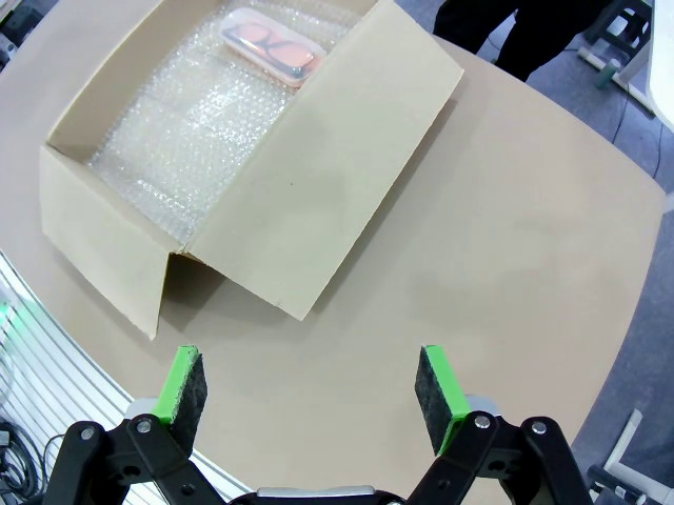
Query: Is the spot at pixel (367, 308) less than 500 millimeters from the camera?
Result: Yes
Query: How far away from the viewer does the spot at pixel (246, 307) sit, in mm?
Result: Its depth is about 399 millimeters.
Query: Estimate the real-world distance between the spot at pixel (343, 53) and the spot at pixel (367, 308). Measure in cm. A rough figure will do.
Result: Estimated: 26 centimeters.
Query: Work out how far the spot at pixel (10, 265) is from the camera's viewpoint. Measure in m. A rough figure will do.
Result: The camera is 0.58 meters from the spot at pixel (10, 265).
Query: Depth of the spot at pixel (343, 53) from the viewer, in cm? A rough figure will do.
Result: Approximately 34 centimeters.
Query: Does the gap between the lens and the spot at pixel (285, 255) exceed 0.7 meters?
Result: No
